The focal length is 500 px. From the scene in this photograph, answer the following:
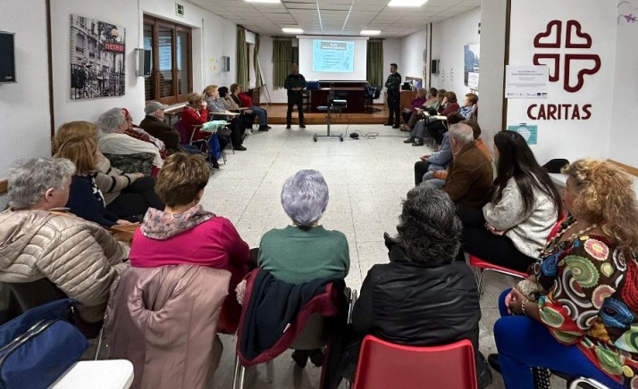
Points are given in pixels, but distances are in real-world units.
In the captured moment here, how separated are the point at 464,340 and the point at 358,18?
1086 cm

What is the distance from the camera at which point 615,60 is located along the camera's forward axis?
3.73 m

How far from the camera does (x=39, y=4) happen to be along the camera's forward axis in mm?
3611

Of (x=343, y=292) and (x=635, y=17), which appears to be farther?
(x=635, y=17)

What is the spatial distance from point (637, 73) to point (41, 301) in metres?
3.94

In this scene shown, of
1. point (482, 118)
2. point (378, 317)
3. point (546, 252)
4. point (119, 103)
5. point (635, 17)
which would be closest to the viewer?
point (378, 317)

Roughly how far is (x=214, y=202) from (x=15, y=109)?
7.28ft

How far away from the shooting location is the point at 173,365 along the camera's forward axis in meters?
1.74

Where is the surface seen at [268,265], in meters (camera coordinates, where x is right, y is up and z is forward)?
(-0.19, -0.26, 1.85)

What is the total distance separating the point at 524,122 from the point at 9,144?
3.71 metres

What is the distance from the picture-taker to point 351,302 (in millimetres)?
2037

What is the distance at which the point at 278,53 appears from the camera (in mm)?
17922

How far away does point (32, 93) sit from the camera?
11.8 feet

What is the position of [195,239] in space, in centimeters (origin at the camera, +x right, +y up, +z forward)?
(-48, -17, 192)

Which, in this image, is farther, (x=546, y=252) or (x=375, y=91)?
(x=375, y=91)

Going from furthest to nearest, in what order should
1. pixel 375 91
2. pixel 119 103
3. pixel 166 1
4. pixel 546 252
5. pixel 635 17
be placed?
pixel 375 91 → pixel 166 1 → pixel 119 103 → pixel 635 17 → pixel 546 252

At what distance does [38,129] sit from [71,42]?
50.6 inches

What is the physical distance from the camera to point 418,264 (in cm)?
163

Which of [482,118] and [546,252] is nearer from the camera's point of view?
[546,252]

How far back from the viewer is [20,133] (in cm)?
351

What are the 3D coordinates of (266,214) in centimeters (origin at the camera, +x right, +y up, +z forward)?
(-51, -20, 487)

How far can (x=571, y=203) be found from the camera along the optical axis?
73.6 inches

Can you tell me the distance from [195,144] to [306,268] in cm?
572
